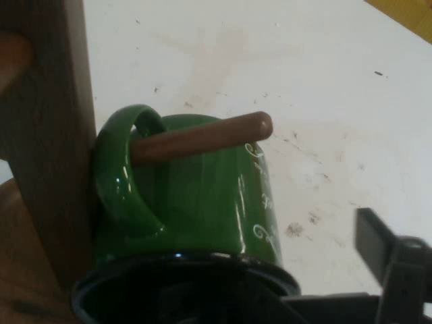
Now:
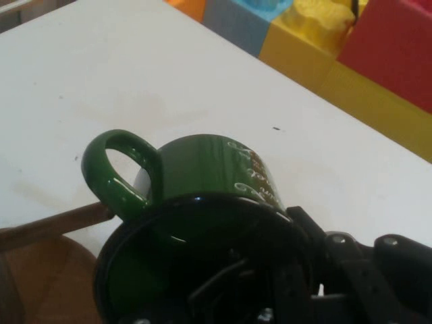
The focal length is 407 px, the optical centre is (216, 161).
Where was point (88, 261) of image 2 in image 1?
hidden
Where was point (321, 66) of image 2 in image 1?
[412, 14]
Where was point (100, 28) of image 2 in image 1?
out of view
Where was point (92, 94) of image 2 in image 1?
[170, 20]
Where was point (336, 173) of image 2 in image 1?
out of view
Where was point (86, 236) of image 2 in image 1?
hidden
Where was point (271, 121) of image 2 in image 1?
[372, 64]
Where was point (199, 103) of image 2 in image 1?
[289, 38]
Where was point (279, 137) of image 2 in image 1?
[382, 83]
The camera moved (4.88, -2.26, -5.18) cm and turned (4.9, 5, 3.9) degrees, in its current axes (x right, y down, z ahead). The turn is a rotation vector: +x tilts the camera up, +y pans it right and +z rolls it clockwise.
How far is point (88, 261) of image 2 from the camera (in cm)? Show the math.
In image 1: hidden, so can't triangulate
Estimated depth ≈ 32.0 cm
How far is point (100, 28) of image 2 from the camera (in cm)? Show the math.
In image 1: out of view, so can't triangulate
Estimated depth ≈ 51.5 cm
